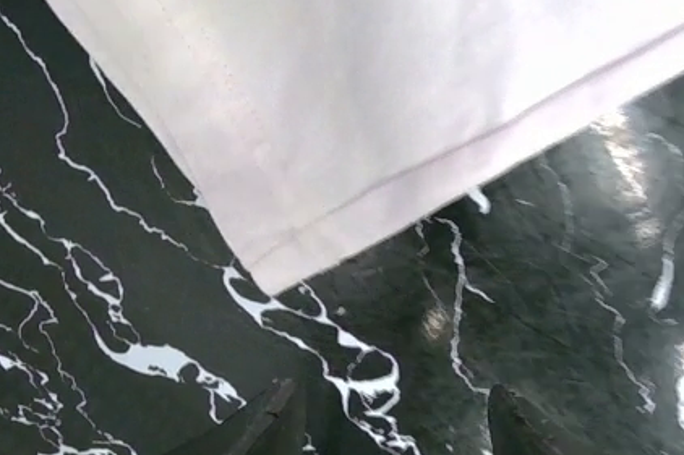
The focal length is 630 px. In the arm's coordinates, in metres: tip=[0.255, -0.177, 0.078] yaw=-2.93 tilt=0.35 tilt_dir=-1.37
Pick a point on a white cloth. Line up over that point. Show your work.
White cloth: at (334, 75)
Going straight down, the gripper lands at: (398, 277)
Offset right in the picture ~ -0.018 m
Offset up in the picture ~ 0.063 m
Picture right, in the arm's axes = (cos(yaw), sin(yaw)) = (cos(-2.93), sin(-2.93)) = (-0.978, -0.210)
Picture up, in the arm's axes = (-sin(yaw), cos(yaw)) = (0.210, -0.978)
Move = offset right * picture right + offset up * picture up = -0.018 * (-0.978, -0.210) + 0.063 * (0.210, -0.978) = (0.031, -0.058) m
Target = tip + move = (0.255, -0.177) + (0.031, -0.058) = (0.286, -0.235) m
Distance to move = sqrt(0.031**2 + (-0.058)**2) = 0.066 m
Lined up before moving (within 0.02 m)? 0.066 >= 0.02, so no
